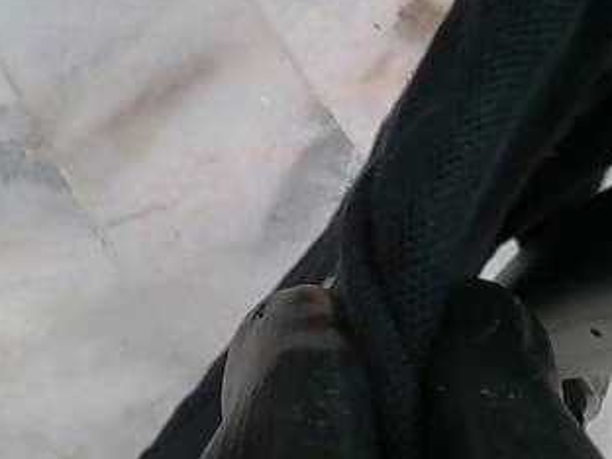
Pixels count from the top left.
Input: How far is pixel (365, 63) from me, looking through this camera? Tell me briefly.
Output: Close to 1007mm.
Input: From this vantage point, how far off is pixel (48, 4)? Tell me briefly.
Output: 969mm from the camera.
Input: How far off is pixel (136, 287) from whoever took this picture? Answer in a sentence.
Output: I'd say 813mm.
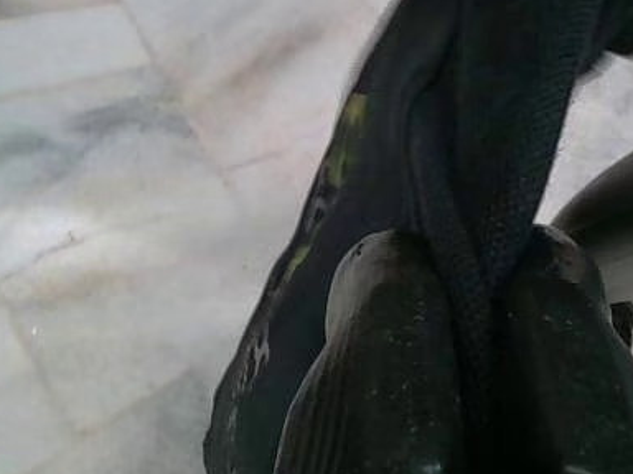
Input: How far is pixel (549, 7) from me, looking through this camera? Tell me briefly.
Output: Close to 77mm.
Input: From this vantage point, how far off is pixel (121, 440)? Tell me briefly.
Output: 719mm from the camera.
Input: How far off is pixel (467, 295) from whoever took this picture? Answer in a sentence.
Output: I'd say 69mm.
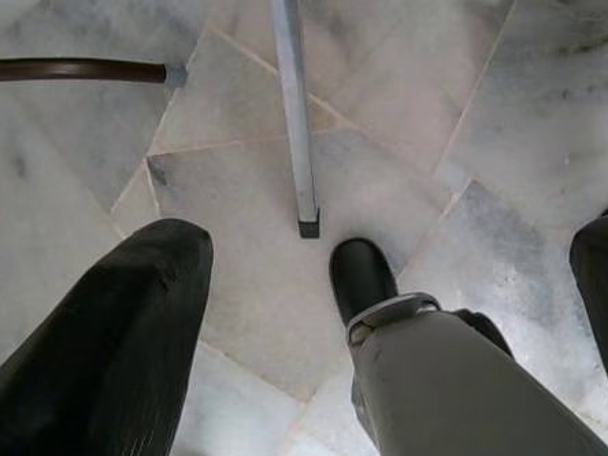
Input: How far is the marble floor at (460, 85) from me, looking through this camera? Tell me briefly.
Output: Close to 595mm.
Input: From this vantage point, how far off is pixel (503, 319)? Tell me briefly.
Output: 609mm from the camera.
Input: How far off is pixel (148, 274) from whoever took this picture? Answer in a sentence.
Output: I'd say 78mm.
